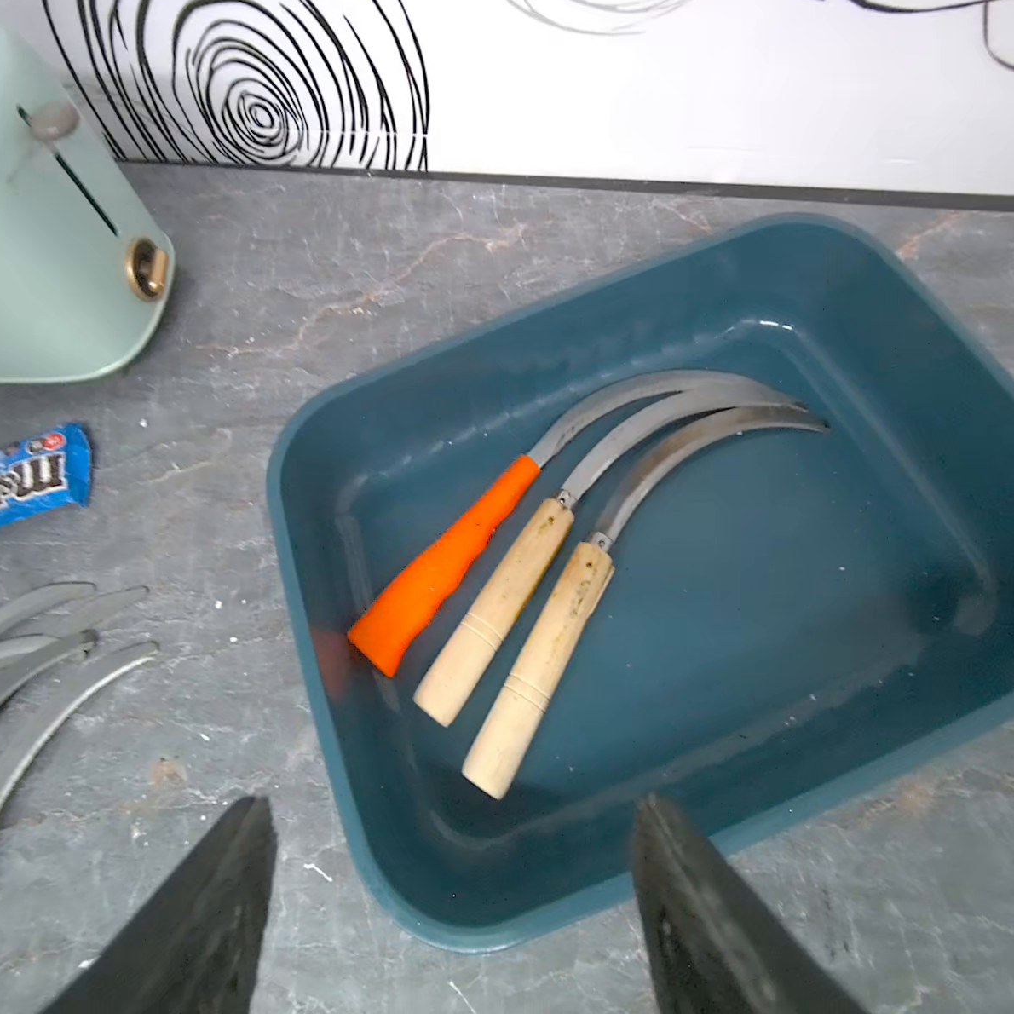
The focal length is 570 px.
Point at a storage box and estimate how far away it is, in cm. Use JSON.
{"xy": [802, 628], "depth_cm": 29.9}
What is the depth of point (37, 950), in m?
0.28
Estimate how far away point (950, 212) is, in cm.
39.6
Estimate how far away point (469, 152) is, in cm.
47.7
